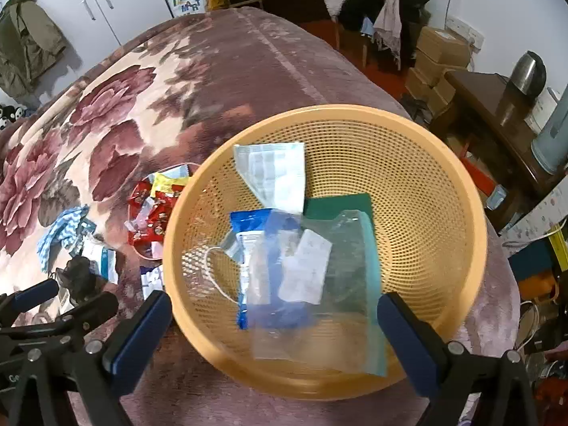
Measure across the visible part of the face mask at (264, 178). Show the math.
Real size ≈ 7.3 cm
Opposite edges: (242, 179), (305, 177)
Size in pixels = √((305 - 242)² + (179 - 177)²) = 63 px
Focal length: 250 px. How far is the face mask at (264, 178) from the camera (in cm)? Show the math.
Distance = focal length · real size / size in pixels = 250 · 7.3 / 63 = 29.0 cm
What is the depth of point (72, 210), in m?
0.36
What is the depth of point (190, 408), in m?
0.21
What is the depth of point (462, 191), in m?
0.15
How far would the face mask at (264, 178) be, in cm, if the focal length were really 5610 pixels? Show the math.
Distance = focal length · real size / size in pixels = 5610 · 7.3 / 63 = 650.0 cm
